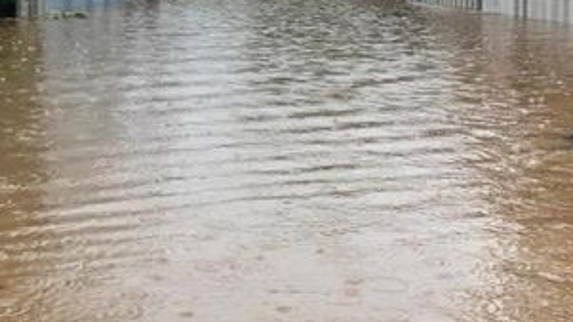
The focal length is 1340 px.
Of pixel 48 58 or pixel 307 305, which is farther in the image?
pixel 48 58

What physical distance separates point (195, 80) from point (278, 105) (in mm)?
2337

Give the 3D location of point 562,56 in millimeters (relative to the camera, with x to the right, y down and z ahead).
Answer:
(3356, -1276, 16370)

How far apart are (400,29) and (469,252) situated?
760 inches

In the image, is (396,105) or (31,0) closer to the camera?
(396,105)

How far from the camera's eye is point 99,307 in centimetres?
467

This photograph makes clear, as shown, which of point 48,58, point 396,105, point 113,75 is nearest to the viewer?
point 396,105

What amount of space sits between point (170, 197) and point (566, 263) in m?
2.21

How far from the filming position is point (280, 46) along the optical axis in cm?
1906

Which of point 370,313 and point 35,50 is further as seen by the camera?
point 35,50

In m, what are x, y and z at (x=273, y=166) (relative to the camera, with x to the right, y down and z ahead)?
(-0.08, 0.03, 7.65)

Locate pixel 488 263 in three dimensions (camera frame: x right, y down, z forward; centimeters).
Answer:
(79, 40, 529)

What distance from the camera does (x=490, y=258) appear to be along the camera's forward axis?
5.38m

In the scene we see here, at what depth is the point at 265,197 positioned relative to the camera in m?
6.71

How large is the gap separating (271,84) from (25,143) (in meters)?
4.57

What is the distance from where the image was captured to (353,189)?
692cm

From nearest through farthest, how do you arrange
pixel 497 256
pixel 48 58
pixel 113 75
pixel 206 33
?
pixel 497 256, pixel 113 75, pixel 48 58, pixel 206 33

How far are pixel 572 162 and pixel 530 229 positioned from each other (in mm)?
1871

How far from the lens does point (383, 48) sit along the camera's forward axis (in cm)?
1851

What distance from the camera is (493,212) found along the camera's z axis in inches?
247

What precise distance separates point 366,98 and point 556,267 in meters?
6.31

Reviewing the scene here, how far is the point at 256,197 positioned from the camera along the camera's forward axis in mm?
6709

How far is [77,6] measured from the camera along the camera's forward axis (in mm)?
38190
